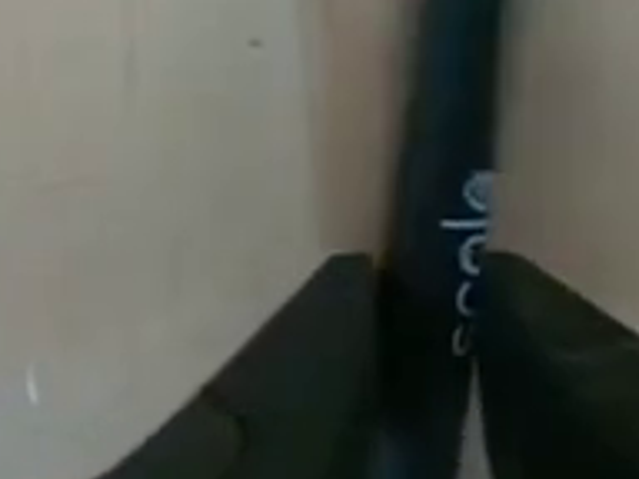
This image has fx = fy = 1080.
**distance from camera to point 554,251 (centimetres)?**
11.1

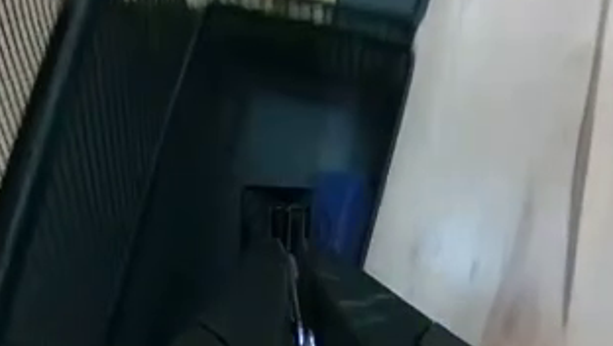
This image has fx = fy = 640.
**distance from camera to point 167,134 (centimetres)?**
18.8

